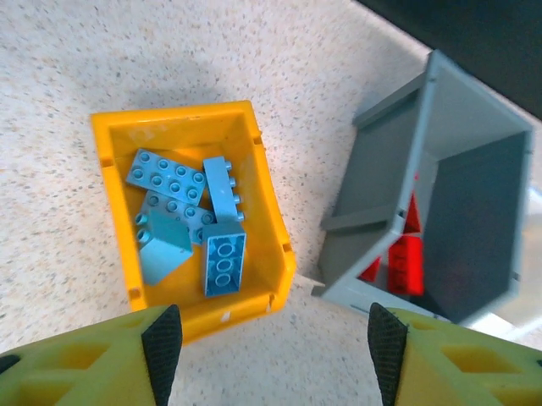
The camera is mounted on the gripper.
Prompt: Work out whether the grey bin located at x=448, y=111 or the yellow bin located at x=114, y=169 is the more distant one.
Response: the grey bin

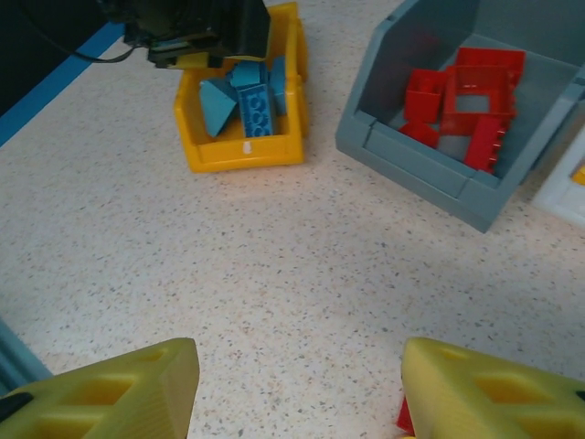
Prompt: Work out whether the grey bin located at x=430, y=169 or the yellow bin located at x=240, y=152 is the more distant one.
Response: the yellow bin

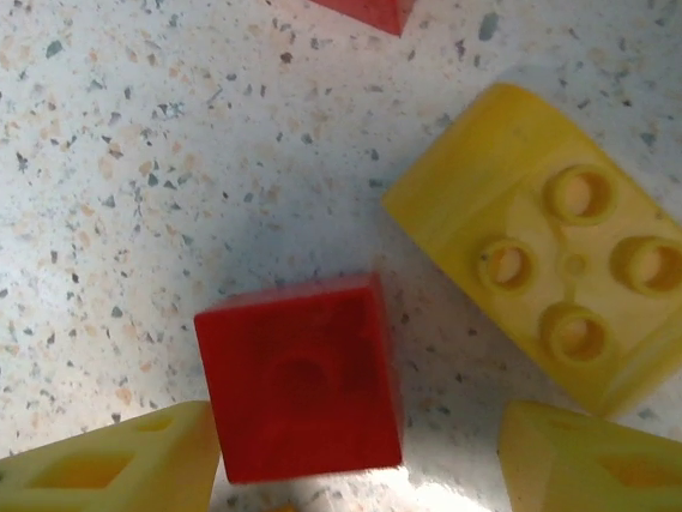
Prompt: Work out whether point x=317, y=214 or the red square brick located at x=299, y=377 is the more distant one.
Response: point x=317, y=214

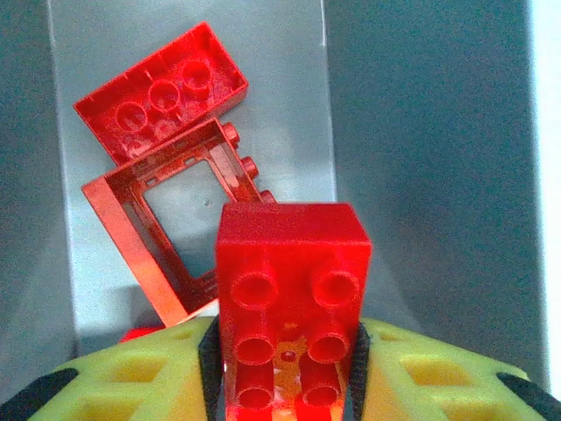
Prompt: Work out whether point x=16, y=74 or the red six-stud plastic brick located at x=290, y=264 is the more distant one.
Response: point x=16, y=74

